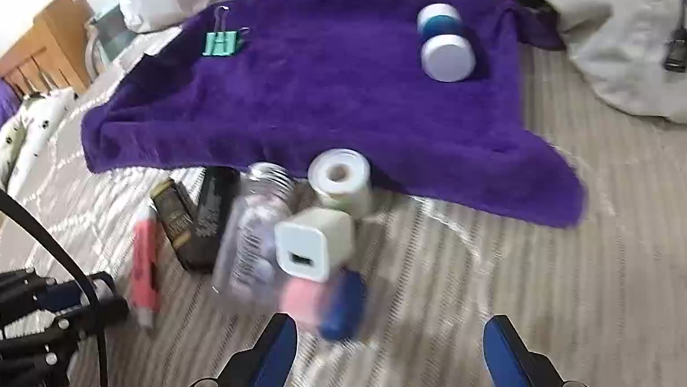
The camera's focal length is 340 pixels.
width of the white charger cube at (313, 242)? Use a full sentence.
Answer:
The breadth of the white charger cube at (313, 242) is about 37 mm.
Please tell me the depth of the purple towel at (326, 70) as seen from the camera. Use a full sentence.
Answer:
From the look of it, the purple towel at (326, 70) is 257 mm from the camera.
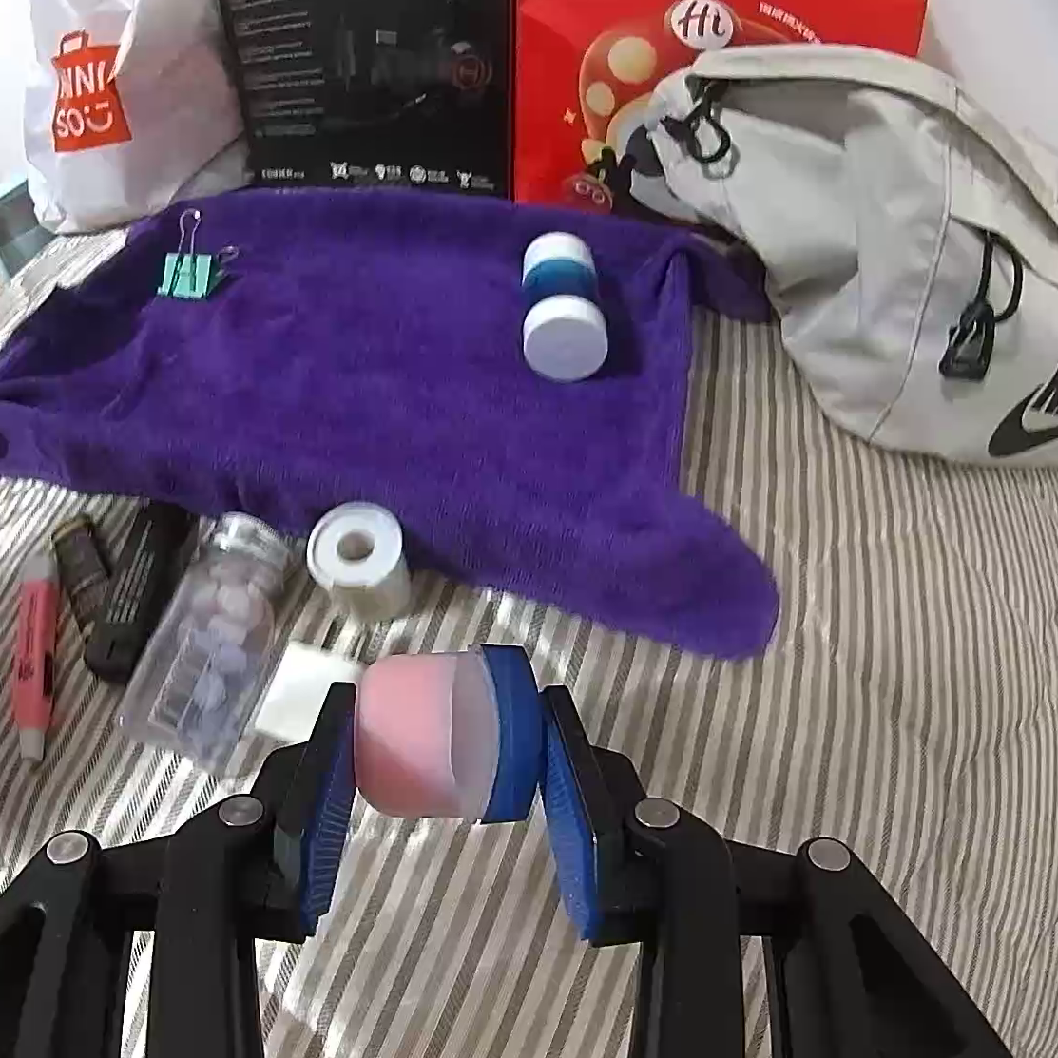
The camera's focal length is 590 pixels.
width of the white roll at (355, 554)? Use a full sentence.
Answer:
The breadth of the white roll at (355, 554) is about 29 mm.
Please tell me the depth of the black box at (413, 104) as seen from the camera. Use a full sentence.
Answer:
From the look of it, the black box at (413, 104) is 300 mm from the camera.
